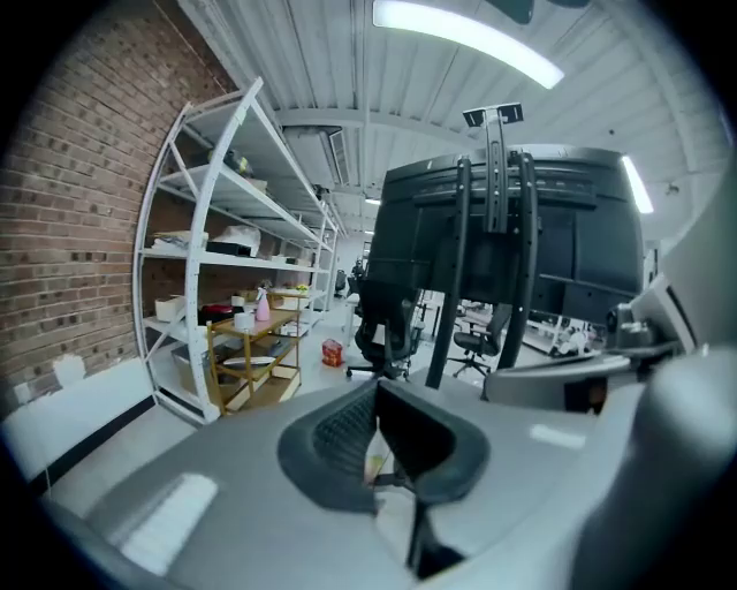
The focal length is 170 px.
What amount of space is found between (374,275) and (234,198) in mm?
1065

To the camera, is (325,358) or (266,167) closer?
(266,167)

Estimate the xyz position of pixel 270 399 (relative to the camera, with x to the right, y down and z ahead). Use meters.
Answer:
(-0.729, 0.742, 1.022)

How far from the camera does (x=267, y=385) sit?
116.1cm

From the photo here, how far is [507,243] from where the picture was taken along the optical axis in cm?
47.4

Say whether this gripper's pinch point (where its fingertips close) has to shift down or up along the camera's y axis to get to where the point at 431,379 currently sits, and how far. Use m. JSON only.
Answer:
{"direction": "down", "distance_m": 0.236}

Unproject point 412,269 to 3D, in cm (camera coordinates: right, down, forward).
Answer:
(16.9, -11.0, 71.8)

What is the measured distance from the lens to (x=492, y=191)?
46.0cm

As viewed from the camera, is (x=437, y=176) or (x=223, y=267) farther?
(x=223, y=267)

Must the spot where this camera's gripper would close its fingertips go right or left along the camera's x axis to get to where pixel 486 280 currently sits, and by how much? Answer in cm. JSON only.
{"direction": "right", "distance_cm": 37.0}

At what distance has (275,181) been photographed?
4.633 feet

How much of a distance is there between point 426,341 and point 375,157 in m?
3.21

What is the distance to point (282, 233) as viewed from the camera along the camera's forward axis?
199.6 centimetres

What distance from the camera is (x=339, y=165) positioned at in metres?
2.18

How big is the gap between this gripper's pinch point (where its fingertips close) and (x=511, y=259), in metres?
0.58

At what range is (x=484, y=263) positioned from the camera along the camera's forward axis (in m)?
0.53

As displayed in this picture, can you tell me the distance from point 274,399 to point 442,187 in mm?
1579

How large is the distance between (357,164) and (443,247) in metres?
2.72

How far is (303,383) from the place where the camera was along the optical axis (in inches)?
55.04

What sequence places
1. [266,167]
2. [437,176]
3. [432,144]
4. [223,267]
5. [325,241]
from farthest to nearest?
[325,241] > [432,144] > [223,267] > [266,167] > [437,176]

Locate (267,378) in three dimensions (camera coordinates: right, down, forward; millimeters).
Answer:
(-882, 704, 1251)

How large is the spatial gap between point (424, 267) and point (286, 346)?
1043 mm

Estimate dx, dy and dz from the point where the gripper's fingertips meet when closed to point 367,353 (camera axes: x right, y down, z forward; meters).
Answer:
(-0.046, 0.414, 1.242)

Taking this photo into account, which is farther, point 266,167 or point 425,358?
point 425,358

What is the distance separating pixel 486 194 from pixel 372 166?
2.69 meters

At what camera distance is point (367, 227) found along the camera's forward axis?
4.84m

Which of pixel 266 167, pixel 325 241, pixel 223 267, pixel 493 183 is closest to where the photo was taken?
pixel 493 183
